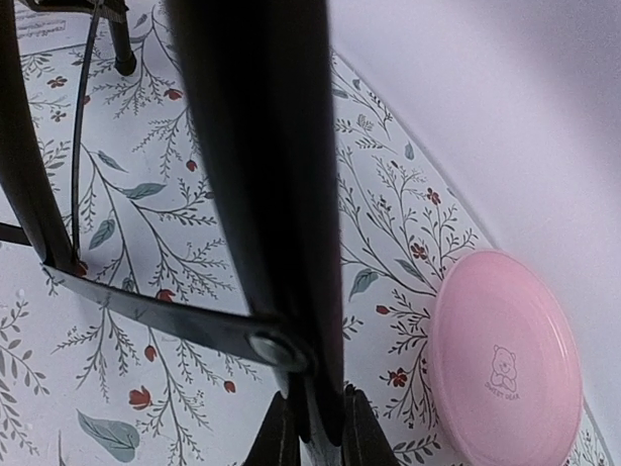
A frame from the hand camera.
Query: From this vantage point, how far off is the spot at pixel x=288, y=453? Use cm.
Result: Around 6.2 centimeters
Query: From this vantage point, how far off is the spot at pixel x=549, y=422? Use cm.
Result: Around 21.5 centimeters
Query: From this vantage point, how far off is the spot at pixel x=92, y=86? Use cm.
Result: Around 22.6 centimeters
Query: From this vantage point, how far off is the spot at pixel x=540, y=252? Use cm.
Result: Around 30.4 centimeters
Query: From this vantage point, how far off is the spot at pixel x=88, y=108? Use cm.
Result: Around 21.3 centimeters
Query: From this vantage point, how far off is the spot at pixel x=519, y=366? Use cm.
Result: Around 24.0 centimeters
